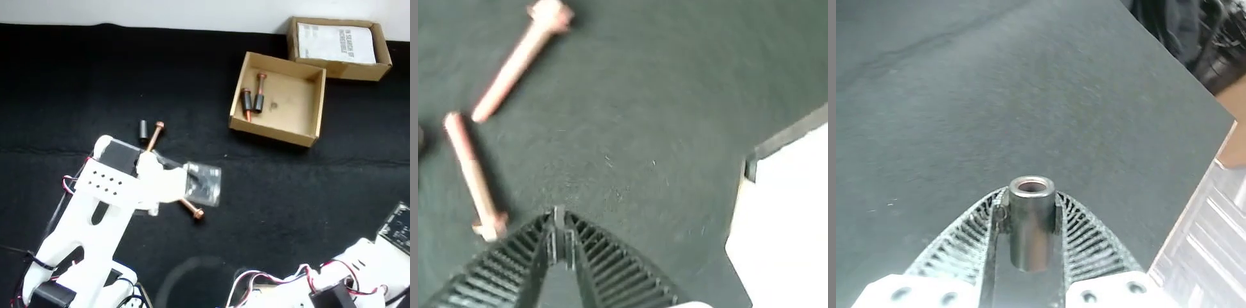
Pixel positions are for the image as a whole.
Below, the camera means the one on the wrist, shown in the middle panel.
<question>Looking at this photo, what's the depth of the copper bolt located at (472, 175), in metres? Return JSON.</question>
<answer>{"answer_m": 0.218}</answer>
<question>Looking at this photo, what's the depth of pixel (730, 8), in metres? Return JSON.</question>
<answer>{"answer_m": 0.185}</answer>
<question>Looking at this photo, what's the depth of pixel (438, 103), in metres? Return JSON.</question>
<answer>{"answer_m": 0.202}</answer>
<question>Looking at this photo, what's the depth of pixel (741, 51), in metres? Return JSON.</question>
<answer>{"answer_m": 0.195}</answer>
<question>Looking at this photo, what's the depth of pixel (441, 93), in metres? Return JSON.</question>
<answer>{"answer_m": 0.199}</answer>
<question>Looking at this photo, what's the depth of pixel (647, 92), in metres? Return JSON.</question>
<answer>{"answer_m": 0.203}</answer>
